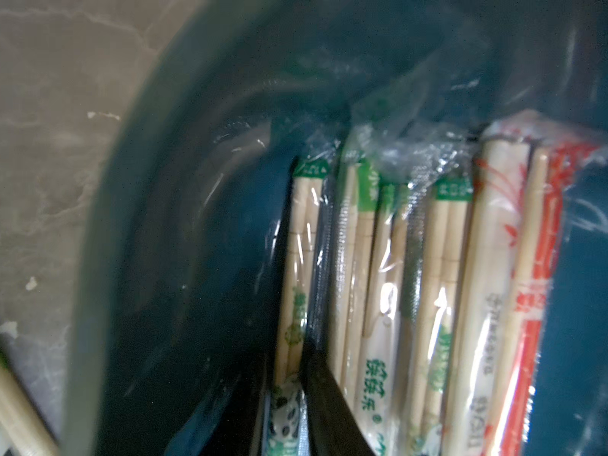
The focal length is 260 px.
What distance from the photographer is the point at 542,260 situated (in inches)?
3.23

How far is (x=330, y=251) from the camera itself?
8.6 cm

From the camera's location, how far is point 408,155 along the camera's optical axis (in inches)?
3.28

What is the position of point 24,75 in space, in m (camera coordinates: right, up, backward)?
(-0.098, 0.050, -0.079)

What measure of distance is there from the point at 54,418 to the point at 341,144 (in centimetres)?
15.2

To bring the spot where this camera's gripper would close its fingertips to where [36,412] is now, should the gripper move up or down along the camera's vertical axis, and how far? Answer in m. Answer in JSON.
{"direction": "down", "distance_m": 0.023}

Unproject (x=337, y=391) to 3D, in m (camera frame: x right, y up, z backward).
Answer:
(0.009, -0.043, -0.075)

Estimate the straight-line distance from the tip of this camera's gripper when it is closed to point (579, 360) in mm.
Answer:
104

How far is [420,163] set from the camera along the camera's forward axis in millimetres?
84

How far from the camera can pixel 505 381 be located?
83 millimetres

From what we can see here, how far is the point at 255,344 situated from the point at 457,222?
0.078 meters

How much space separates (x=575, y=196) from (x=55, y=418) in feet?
0.674

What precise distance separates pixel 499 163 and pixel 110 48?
129mm

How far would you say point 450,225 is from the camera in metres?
0.082

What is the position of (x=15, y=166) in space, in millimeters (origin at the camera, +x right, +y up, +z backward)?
(-105, 21, -83)

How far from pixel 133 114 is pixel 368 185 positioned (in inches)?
3.26

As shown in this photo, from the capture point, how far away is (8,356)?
92mm

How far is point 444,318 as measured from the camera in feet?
0.272

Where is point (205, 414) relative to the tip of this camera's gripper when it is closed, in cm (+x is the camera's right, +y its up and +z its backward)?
(-3.1, -2.1, -0.3)

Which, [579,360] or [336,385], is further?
[579,360]

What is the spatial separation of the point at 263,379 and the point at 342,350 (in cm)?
2.7

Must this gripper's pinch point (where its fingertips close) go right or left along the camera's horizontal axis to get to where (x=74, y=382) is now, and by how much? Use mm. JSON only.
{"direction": "left", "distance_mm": 84}

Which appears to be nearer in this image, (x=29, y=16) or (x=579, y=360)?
(x=29, y=16)

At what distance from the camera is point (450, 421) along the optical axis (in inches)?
3.25
